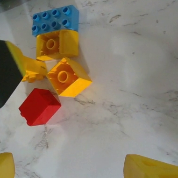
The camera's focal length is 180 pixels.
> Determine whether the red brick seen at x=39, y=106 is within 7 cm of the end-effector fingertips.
No.
